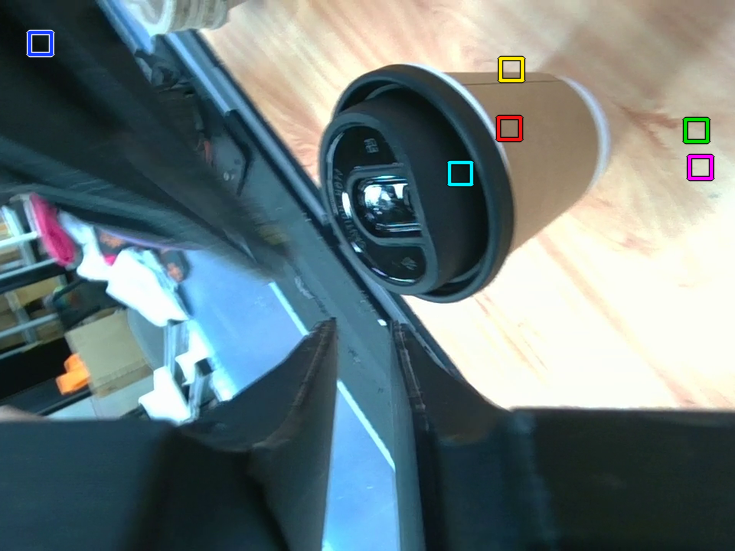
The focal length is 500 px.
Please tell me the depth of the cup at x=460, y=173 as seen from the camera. 150 mm
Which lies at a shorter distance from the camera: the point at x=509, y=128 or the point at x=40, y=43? The point at x=40, y=43
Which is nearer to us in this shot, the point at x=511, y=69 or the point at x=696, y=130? The point at x=696, y=130
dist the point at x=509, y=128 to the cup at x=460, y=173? 23 mm
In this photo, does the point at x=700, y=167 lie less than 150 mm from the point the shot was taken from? No
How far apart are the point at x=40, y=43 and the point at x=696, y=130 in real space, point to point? 214 mm
